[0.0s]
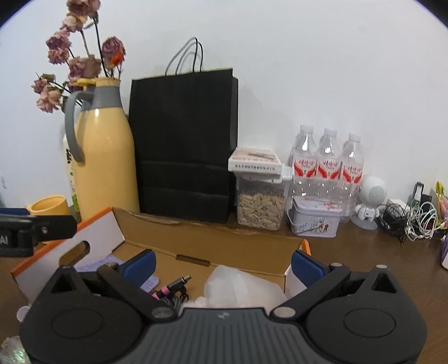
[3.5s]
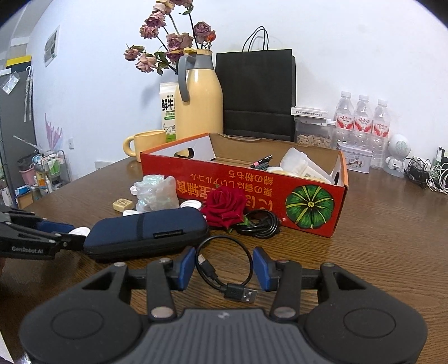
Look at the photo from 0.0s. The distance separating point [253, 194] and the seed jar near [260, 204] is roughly 2.6 centimeters.
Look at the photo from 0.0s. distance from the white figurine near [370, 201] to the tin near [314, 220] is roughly 19.0 centimeters
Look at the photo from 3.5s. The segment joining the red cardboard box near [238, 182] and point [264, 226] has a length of 6.6 centimeters.
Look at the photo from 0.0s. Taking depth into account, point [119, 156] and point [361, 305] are 39.5 centimeters apart.
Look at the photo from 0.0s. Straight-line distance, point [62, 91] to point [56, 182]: 49.9 centimeters.
